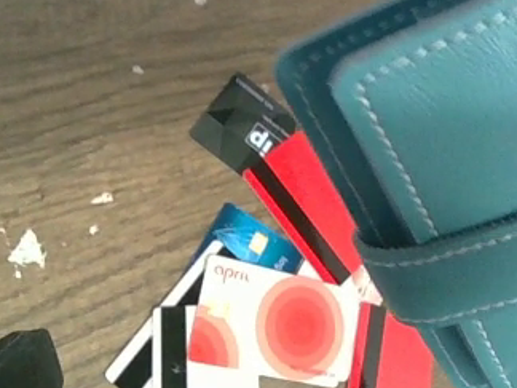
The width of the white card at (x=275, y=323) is 53 millimeters.
